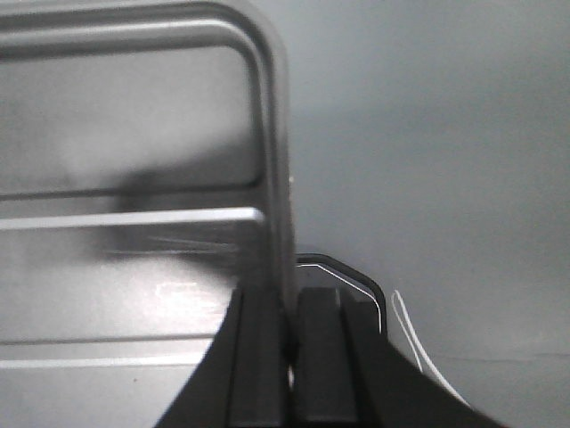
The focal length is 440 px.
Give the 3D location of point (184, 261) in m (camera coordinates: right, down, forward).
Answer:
(-0.032, 0.020, 0.140)

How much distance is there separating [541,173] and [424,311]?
1.342 feet

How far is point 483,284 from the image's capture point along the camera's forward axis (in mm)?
1023

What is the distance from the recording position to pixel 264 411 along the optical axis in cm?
7.3

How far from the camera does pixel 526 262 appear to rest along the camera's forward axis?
1027 millimetres

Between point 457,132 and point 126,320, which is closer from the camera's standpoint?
point 126,320

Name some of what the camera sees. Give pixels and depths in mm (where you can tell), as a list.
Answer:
- tray [134,295]: 141 mm
- white cable [419,347]

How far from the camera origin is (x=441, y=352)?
3.364ft

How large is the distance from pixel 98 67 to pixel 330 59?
84.9 cm

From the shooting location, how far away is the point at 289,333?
0.105 m

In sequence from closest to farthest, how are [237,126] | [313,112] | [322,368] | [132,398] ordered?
[322,368] → [237,126] → [132,398] → [313,112]

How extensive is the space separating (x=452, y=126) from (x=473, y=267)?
0.329 m

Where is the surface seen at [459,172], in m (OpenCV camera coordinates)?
(0.390, -0.060, 0.989)

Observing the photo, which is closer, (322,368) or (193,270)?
(322,368)

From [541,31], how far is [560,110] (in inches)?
6.86

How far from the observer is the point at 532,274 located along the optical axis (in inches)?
40.62

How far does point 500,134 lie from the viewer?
97.5cm

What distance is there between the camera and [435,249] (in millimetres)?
1014
